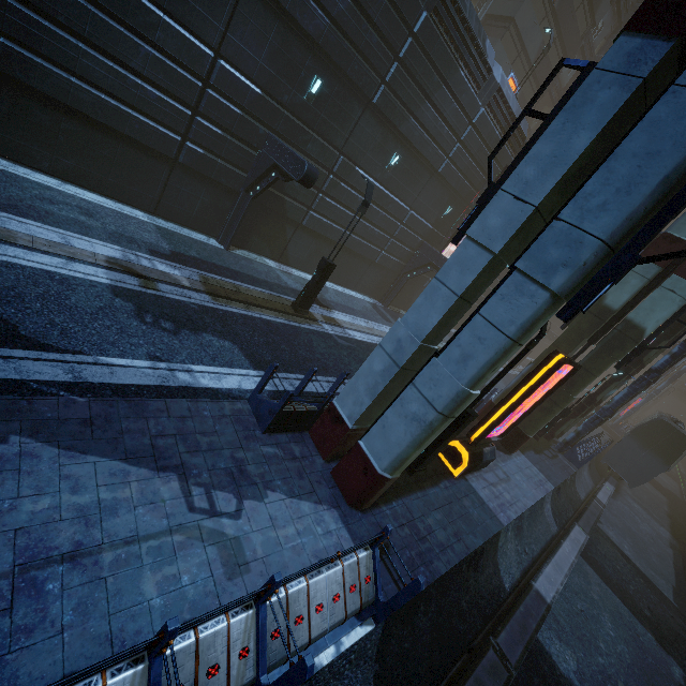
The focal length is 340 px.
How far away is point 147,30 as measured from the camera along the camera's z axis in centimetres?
1004

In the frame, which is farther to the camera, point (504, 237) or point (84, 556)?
point (504, 237)

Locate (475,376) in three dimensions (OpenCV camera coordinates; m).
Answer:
(2.29, 0.58, 5.93)

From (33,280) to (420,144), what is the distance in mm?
16940

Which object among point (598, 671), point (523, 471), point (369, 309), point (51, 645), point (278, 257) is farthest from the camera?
point (369, 309)

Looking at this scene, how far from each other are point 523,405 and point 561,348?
4382mm

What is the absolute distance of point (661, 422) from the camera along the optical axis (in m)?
22.8

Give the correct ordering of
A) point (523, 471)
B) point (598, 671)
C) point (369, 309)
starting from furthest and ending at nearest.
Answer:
1. point (369, 309)
2. point (523, 471)
3. point (598, 671)

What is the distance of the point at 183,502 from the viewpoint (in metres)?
5.43

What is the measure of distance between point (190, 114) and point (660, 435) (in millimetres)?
31814

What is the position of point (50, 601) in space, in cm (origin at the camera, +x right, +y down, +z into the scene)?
(-320, 284, 376)

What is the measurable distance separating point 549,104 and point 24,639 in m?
55.6

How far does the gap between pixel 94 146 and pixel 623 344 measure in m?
19.9

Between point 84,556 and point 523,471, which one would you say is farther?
point 523,471

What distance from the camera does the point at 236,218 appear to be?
48.0 ft

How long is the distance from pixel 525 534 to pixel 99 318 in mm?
14658

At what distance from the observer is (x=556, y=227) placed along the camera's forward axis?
208 inches

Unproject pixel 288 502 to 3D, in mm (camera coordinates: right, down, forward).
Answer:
(-1037, 3049, 6570)

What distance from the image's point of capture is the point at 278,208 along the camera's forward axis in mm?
15734

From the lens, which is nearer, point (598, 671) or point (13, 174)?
point (598, 671)

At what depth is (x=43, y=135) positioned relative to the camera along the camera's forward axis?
10531 mm

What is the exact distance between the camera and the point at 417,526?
26.6 ft

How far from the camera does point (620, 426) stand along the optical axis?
4169 centimetres
